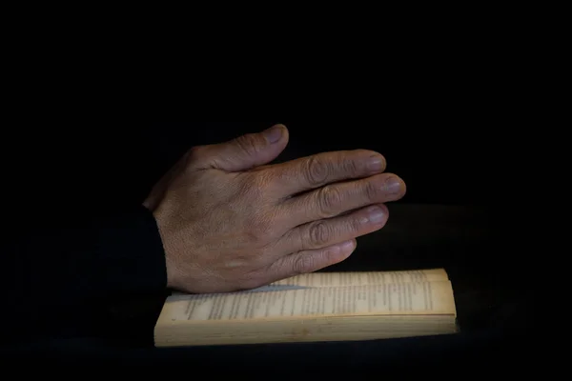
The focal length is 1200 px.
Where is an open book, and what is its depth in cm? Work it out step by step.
Location: (315, 309)
Opposite edges: (157, 323), (452, 300)
Span in the image = √((452 − 157)² + (323 − 300)²) = 296 px
Real span ≈ 19.7 cm
Depth = focal length × real span / span in the image = 1200 × 19.7 / 296 = 79.9 cm
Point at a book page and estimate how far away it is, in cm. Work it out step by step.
Location: (314, 301)
Opposite edges: (162, 312), (451, 295)
Span in the image = √((451 − 162)² + (312 − 295)²) = 289 px
Real span ≈ 19.7 cm
Depth = focal length × real span / span in the image = 1200 × 19.7 / 289 = 81.8 cm
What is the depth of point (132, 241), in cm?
84.8
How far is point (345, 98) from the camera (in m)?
1.124
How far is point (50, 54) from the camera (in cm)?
113.7
